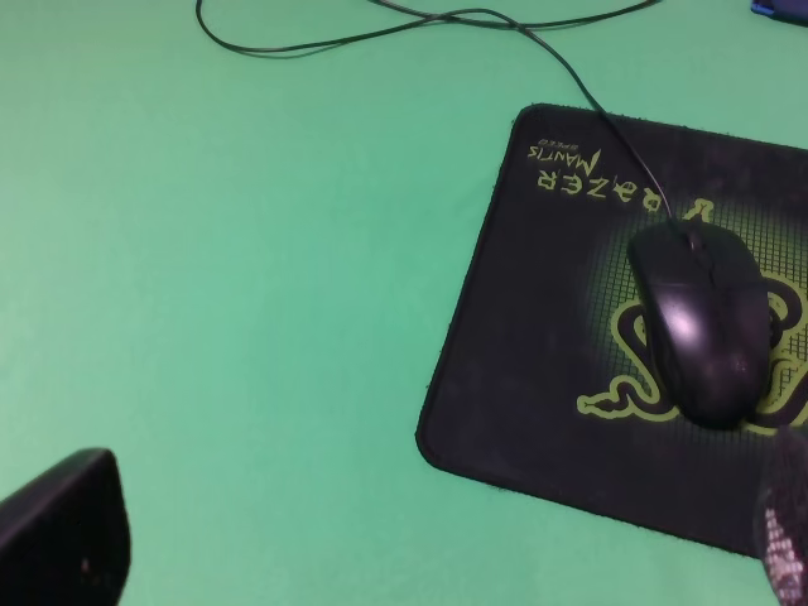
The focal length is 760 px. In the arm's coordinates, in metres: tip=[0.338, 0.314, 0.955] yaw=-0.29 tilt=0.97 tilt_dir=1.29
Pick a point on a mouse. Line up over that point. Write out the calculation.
Mouse: at (700, 322)
Going straight down, the gripper lands: below the picture
Offset right in the picture ~ 0.132 m
Offset up in the picture ~ 0.146 m
Picture right, in the arm's axes = (cos(yaw), sin(yaw)) = (cos(-0.29), sin(-0.29)) = (0.958, -0.286)
Picture up, in the arm's axes = (-sin(yaw), cos(yaw)) = (0.286, 0.958)
Move = offset right * picture right + offset up * picture up = 0.132 * (0.958, -0.286) + 0.146 * (0.286, 0.958) = (0.168, 0.102) m
Goal = tip + move = (0.338, 0.314) + (0.168, 0.102) = (0.506, 0.416) m
Length of the move = sqrt(0.168**2 + 0.102**2) = 0.197 m
Lined up before the move (within 0.02 m)? 0.197 >= 0.02, so no
